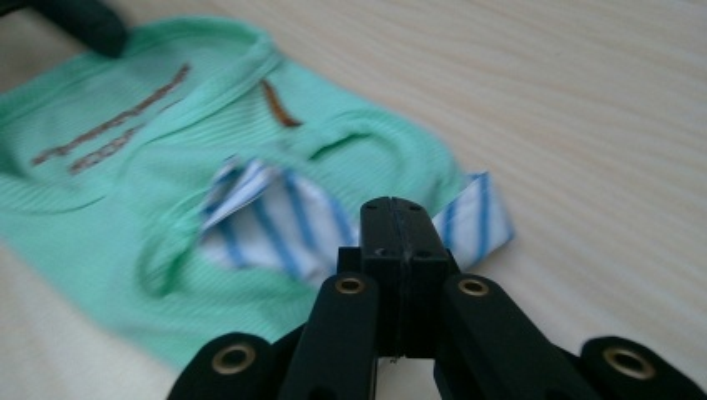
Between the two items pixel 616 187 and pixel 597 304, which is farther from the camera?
pixel 616 187

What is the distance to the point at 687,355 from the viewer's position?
126mm

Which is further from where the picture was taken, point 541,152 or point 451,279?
point 541,152

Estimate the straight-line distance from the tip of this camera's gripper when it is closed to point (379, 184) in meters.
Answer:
0.059

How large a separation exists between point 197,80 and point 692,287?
259 mm

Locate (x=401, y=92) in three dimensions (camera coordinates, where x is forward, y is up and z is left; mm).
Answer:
(200, 60, -27)

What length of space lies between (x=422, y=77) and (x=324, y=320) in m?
0.176

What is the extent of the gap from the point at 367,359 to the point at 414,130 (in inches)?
5.61

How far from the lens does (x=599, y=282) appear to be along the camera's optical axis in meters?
0.141

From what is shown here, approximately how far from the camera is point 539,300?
139 millimetres

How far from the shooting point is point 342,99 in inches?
7.86

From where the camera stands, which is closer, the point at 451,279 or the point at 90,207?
the point at 451,279

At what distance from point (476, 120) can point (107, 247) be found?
0.187 meters

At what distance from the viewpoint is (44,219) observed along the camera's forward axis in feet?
0.570

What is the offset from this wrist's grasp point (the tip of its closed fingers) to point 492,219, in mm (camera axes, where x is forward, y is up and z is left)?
(20, 2, -42)

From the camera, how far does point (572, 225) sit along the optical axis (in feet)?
0.504

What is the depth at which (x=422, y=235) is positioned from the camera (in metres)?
0.086

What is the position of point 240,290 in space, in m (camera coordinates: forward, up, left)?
(0.129, -0.032, 0.040)

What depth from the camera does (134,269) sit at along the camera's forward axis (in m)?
0.147

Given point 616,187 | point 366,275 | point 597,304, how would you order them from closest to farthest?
point 366,275
point 597,304
point 616,187

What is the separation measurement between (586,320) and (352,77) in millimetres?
164

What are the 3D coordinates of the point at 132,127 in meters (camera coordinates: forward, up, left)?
(0.202, 0.041, 0.123)

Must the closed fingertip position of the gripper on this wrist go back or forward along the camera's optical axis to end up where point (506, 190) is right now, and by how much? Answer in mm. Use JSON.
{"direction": "forward", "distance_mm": 52}

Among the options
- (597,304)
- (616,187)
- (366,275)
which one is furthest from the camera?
(616,187)

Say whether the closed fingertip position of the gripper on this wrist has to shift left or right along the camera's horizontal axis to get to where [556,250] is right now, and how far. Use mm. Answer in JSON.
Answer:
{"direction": "right", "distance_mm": 75}

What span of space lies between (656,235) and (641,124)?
6.3cm

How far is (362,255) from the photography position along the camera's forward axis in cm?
7.8
